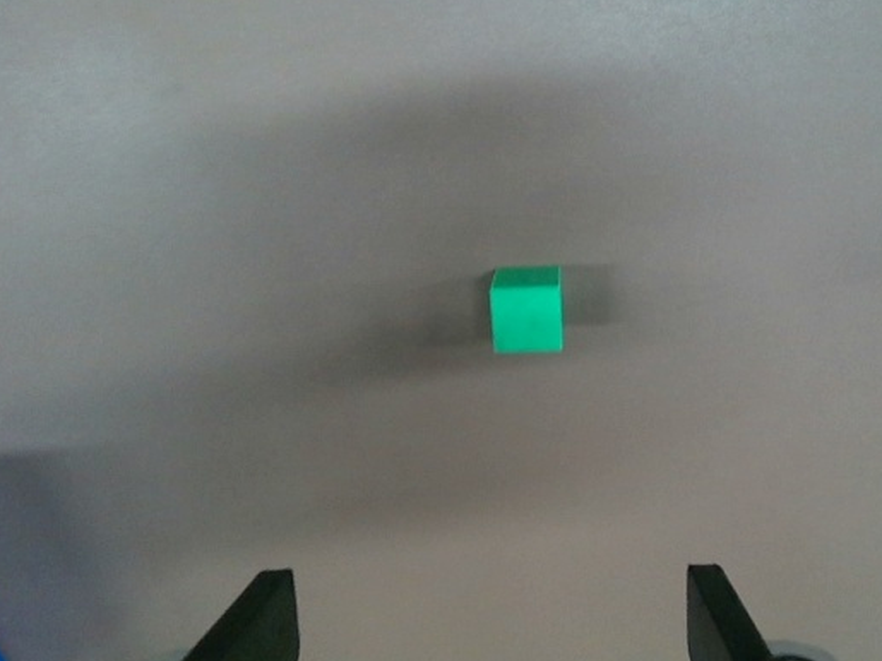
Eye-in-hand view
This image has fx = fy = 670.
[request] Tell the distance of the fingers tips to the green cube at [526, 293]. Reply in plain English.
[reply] Distance from the fingertips to the green cube at [526, 293]: 195 millimetres.
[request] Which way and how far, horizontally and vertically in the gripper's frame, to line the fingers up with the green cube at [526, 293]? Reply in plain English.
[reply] Shift 7 millimetres right and 60 millimetres up.
